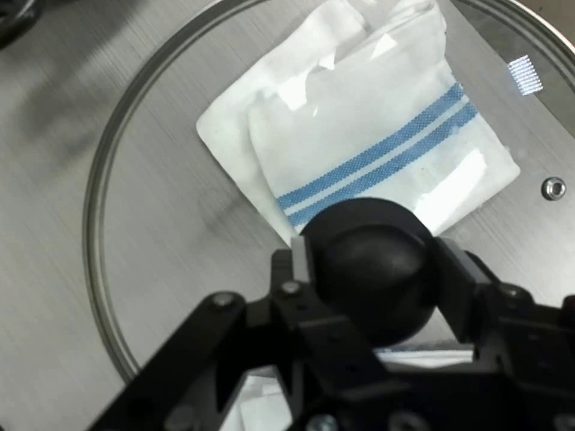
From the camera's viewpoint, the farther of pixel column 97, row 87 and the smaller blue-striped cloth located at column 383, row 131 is pixel column 97, row 87.
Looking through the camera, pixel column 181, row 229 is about 35.1 centimetres away.
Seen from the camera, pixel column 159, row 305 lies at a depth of 35.4 centimetres.
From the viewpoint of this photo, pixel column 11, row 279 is 37.9 centimetres away.
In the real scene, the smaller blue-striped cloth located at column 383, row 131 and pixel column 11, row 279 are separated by 33.3 centimetres, point to point.
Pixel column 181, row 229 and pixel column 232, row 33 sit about 15.9 centimetres from each other.
